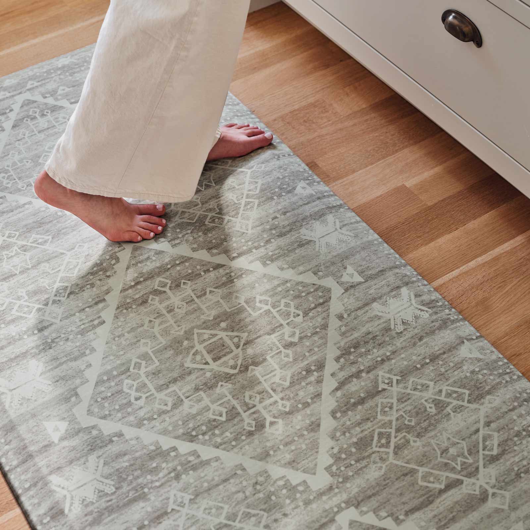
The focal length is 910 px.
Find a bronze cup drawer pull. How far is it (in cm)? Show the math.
Location: (461, 27)
Opposite edges: (443, 12), (482, 44)
Size in pixels = √((482 - 443)² + (44 - 12)²) = 50 px
True size ≈ 8.3 cm
Distance from the camera = focal length × true size / size in pixels = 910 × 8.3 / 50 = 151.1 cm
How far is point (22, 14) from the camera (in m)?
2.136
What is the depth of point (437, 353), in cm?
149.9
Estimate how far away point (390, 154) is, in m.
1.801
